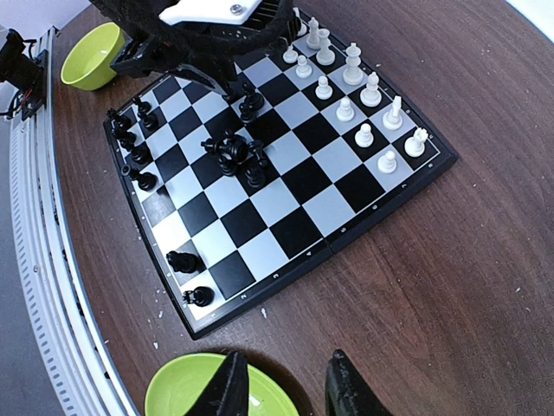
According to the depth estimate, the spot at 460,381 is 19.1 cm from the camera.
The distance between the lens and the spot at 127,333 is 25.6 cm.
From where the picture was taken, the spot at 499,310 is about 20.0 cm away.
